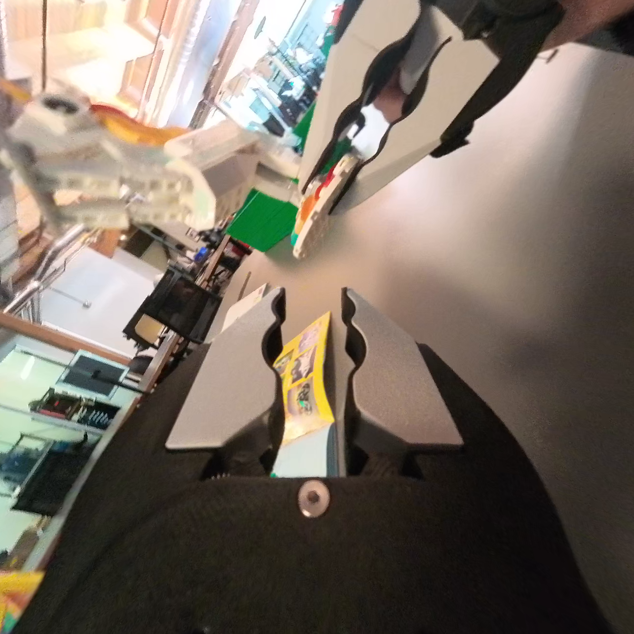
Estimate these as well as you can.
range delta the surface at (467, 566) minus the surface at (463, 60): -8 centimetres
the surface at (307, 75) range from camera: 464 centimetres
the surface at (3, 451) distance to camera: 418 centimetres
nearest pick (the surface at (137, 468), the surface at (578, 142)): The surface at (137, 468)
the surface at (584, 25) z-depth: 14 centimetres
